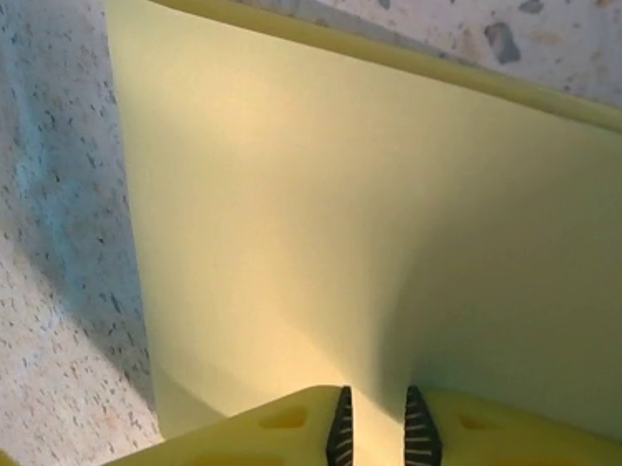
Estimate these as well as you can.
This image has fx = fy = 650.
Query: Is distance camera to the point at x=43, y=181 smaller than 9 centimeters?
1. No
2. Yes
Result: 1.
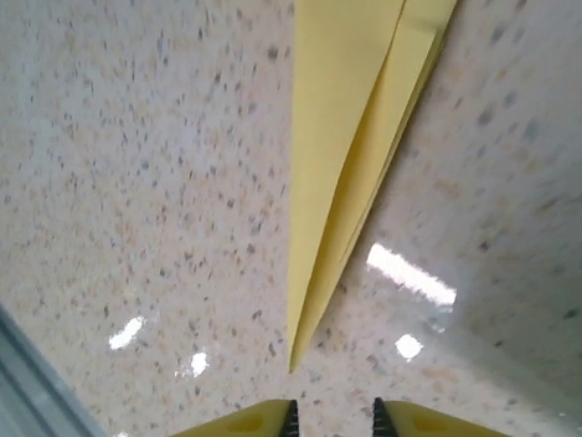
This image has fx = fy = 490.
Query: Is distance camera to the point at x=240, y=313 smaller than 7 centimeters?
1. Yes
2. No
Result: 2.
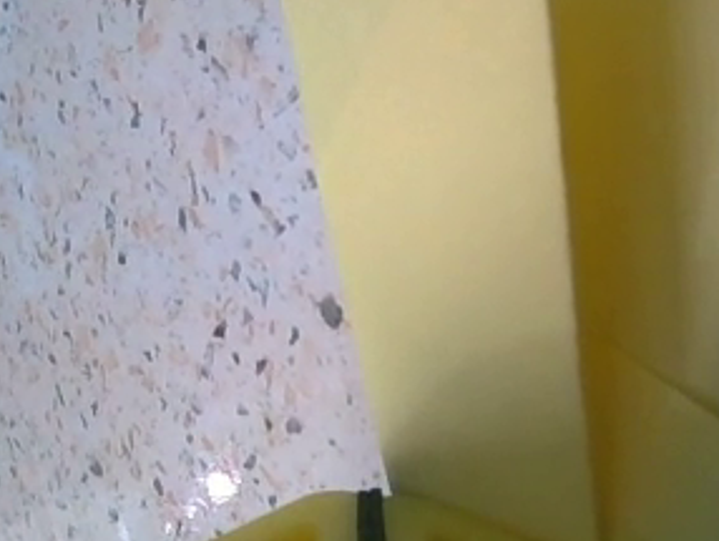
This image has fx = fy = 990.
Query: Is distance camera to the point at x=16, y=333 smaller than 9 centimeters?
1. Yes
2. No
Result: 2.
